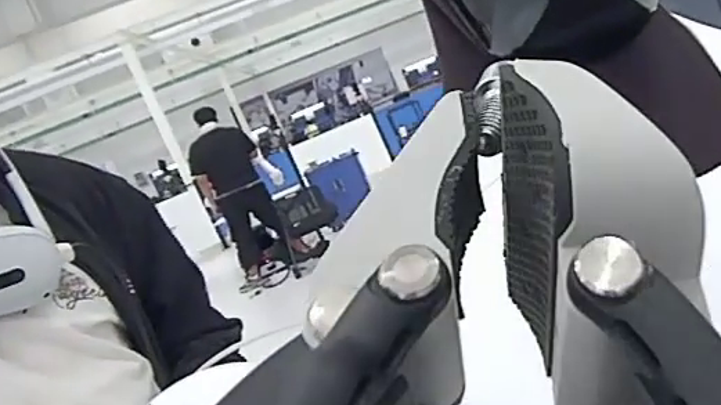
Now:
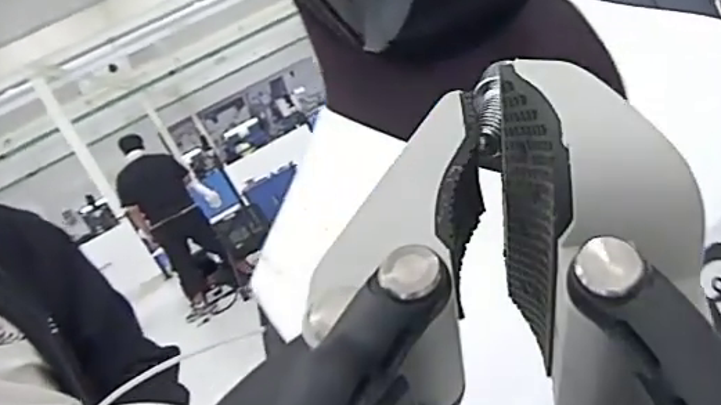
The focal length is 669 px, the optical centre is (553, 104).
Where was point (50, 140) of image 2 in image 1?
[131, 104]
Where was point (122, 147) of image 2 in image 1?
[197, 118]
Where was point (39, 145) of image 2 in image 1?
[121, 108]
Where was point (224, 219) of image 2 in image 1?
[285, 197]
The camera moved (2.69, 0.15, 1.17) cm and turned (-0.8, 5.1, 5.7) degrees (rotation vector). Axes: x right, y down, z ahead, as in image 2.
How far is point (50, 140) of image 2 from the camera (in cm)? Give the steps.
In image 1: (131, 104)
Lens distortion: small
Without the rotation = (131, 104) rotated by (0.8, -5.1, -5.7) degrees = (45, 142)
Shift in x = 45 - 50 = -5 px, too small to triangulate
Estimated depth ≈ 571.4 cm
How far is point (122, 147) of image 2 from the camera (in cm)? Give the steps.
In image 1: (197, 118)
Lens distortion: small
Without the rotation = (197, 118) rotated by (0.8, -5.1, -5.7) degrees = (120, 149)
Shift in x = 120 - 122 = -2 px, too small to triangulate
Estimated depth ≈ 566.0 cm
